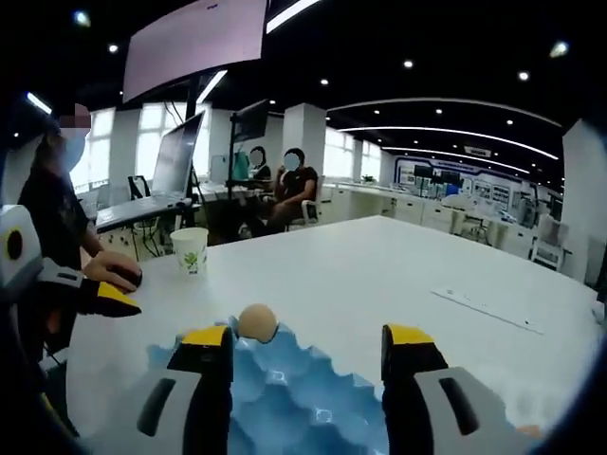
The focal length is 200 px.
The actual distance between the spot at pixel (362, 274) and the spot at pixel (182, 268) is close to 343 mm.
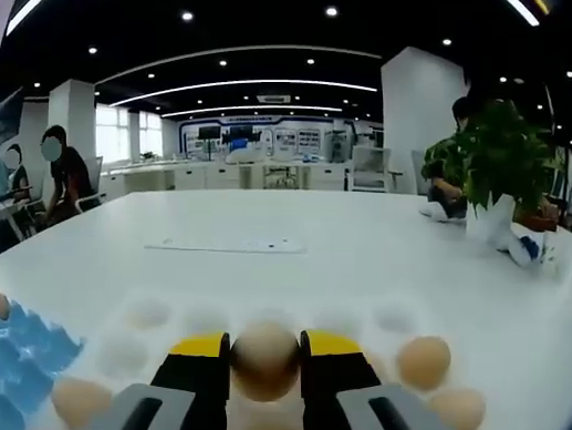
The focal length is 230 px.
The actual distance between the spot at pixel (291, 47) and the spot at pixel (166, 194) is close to 3680 mm.
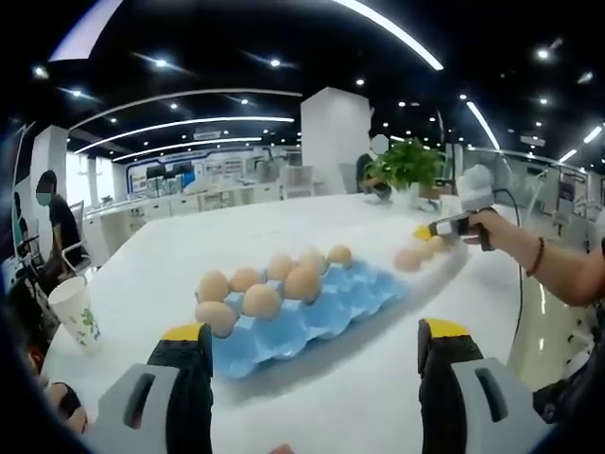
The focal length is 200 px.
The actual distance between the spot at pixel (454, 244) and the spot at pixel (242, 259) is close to 432 mm.
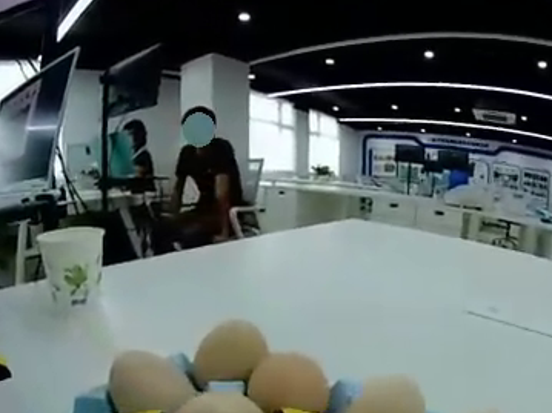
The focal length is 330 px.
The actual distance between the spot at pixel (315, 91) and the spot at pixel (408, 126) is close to 1963 mm.
